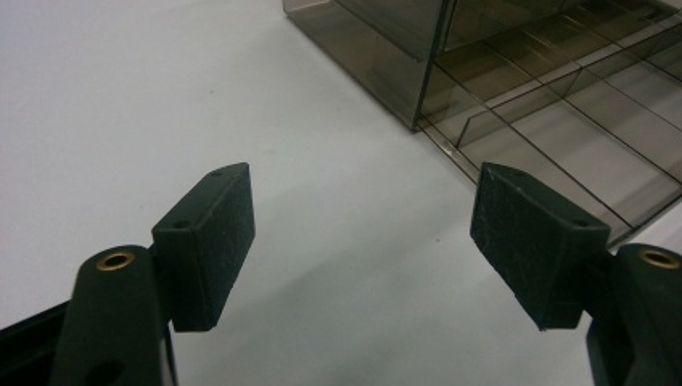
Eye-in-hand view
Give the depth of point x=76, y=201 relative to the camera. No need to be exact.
~133 mm.
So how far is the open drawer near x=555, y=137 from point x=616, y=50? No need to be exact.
~103 mm.
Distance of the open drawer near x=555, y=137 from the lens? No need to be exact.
~169 mm.
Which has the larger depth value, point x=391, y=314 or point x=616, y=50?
Point x=616, y=50.
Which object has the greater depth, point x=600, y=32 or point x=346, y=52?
Point x=600, y=32.
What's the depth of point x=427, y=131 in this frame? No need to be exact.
~166 mm.
